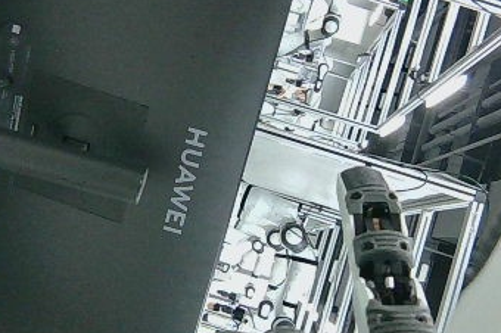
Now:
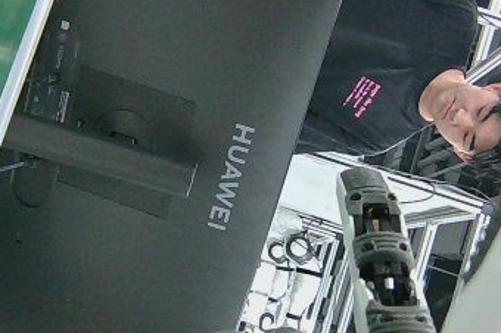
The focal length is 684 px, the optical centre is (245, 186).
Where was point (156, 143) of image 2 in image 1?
[110, 147]
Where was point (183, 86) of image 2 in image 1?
[135, 89]
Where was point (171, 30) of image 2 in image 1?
[121, 33]
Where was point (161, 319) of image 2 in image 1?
[121, 322]
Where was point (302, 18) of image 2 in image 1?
[252, 20]
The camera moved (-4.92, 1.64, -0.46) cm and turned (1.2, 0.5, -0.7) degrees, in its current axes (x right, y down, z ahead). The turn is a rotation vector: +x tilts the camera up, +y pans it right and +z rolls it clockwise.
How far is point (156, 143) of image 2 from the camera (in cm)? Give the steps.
Match in image 1: (110, 147)
Lens distortion: small
Without the rotation = (110, 147) rotated by (-1.2, -0.5, 0.7) degrees = (104, 160)
Shift in x = 104 - 156 = -52 px
Pixels from centre = 104 - 245 = -141 px
Depth = (focal length · move right - pixels from centre · move ahead) / shift = (684 · (-4.92) - (-141) · (-0.46)) / (-52) = (-3365.28 - 64.86) / (-52) = -3430.14 / (-52) = 66.0 cm
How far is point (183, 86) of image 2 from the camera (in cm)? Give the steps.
Match in image 1: (135, 89)
Lens distortion: small
Without the rotation = (135, 89) rotated by (-1.2, -0.5, 0.7) degrees = (130, 102)
Shift in x = 130 - 183 = -53 px
Pixels from centre = 130 - 245 = -115 px
Depth = (focal length · move right - pixels from centre · move ahead) / shift = (684 · (-4.92) - (-115) · (-0.46)) / (-53) = (-3365.28 - 52.9) / (-53) = -3418.18 / (-53) = 64.5 cm
